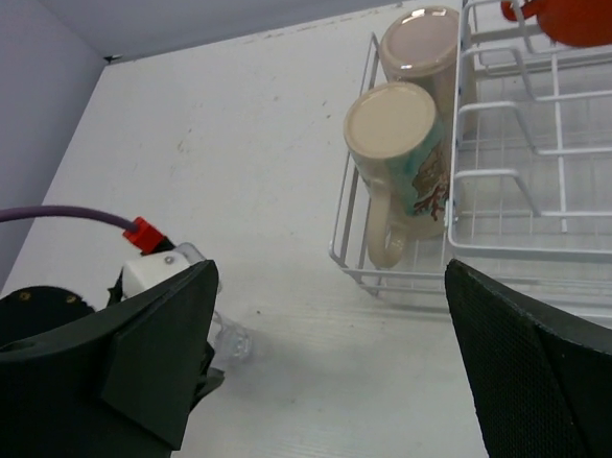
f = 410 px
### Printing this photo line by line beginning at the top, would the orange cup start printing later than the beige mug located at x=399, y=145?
No

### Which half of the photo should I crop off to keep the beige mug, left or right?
Left

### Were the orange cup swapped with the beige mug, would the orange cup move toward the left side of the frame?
Yes

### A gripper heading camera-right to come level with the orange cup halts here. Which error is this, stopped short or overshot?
Stopped short

